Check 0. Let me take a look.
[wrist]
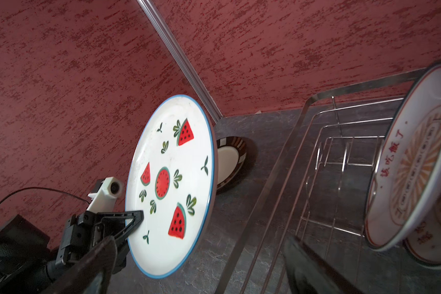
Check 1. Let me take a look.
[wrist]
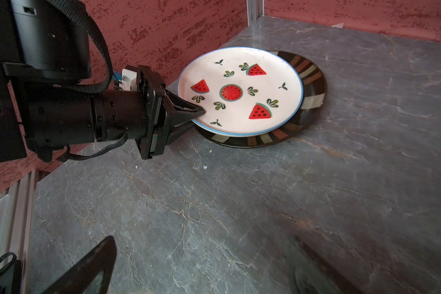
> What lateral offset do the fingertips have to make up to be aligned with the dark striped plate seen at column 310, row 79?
Right by 18.6 centimetres
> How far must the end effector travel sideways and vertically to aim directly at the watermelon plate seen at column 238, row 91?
Right by 7.6 centimetres / up by 3.6 centimetres
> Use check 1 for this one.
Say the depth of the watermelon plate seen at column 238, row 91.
30.0 centimetres
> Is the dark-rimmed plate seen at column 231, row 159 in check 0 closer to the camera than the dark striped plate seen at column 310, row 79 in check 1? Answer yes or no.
No
